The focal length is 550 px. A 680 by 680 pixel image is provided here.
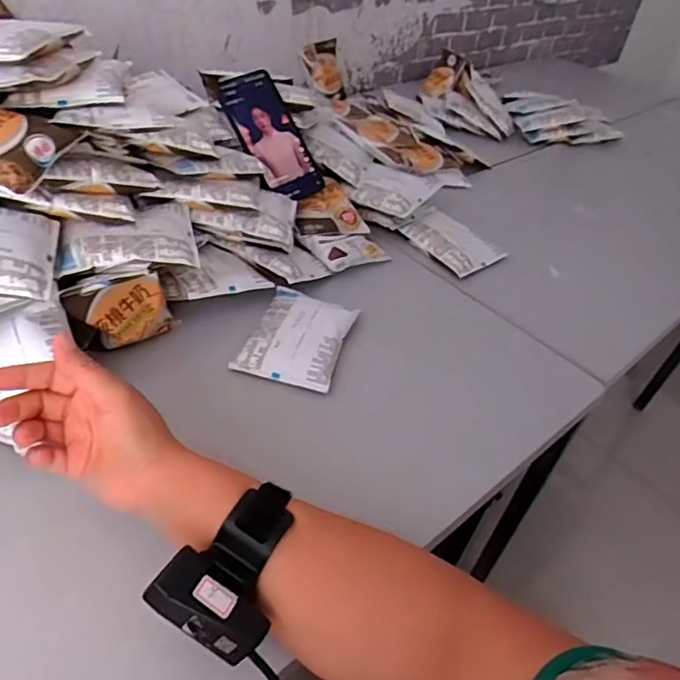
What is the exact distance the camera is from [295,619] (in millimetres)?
334

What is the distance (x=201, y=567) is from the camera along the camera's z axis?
32.3cm

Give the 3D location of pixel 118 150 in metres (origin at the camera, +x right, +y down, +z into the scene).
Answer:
(-0.224, -0.191, 0.552)

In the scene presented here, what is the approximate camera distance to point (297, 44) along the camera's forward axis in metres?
1.057

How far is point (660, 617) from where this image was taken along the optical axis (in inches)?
63.71

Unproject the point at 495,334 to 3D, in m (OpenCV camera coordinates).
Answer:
(0.181, -0.006, 0.639)

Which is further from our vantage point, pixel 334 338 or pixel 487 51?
pixel 487 51

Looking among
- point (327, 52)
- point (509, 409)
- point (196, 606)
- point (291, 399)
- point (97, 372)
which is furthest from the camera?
point (327, 52)

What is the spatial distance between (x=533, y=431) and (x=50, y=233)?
553 millimetres

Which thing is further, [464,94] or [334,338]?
[464,94]

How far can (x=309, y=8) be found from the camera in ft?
3.396

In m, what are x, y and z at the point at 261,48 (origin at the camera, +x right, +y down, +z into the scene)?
(-0.143, -0.532, 1.001)

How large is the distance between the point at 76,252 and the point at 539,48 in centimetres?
165.1

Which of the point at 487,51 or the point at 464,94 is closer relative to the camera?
the point at 464,94

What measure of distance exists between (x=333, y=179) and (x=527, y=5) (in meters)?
1.146

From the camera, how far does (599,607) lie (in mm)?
1738

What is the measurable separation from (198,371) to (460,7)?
4.042 feet

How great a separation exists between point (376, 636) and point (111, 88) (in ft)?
1.592

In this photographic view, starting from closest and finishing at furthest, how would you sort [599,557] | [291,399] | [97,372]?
1. [97,372]
2. [291,399]
3. [599,557]

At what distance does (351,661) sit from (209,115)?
0.618 metres

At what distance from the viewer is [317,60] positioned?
110.5 centimetres

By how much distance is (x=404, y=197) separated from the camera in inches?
28.96

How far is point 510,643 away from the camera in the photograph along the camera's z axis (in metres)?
0.313
